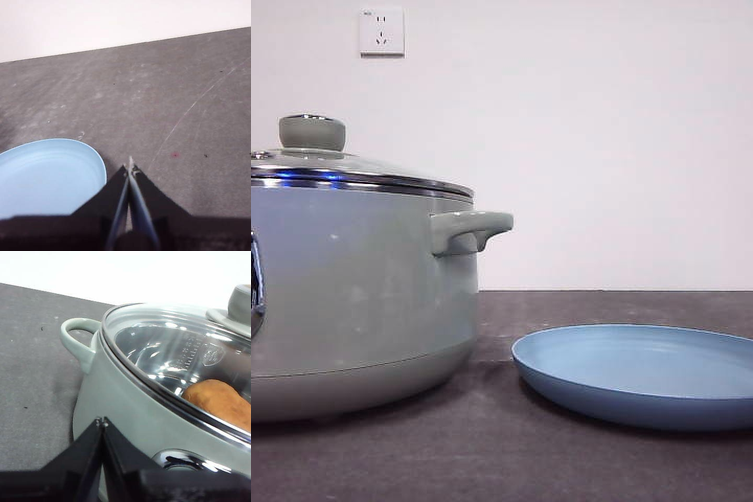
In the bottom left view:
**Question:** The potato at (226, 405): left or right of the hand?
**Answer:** right

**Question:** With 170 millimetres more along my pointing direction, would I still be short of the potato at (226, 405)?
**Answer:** nope

